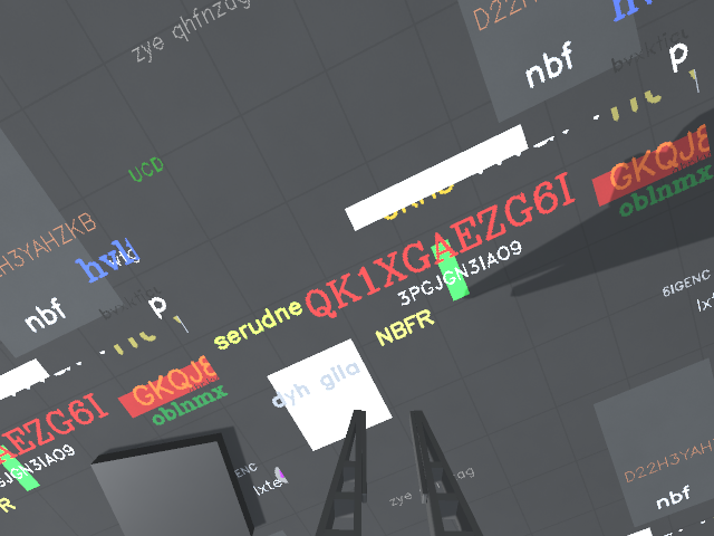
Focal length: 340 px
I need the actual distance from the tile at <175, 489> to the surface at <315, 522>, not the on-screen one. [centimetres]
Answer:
roughly 9 cm
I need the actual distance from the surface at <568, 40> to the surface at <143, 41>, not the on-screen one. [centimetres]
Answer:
roughly 18 cm
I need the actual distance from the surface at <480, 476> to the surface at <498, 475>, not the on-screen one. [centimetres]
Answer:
roughly 1 cm
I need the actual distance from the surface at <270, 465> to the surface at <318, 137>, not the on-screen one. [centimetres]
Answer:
roughly 18 cm
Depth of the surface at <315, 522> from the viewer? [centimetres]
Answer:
Around 21 cm.
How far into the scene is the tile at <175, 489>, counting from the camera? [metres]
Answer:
I'd say 0.19 m.
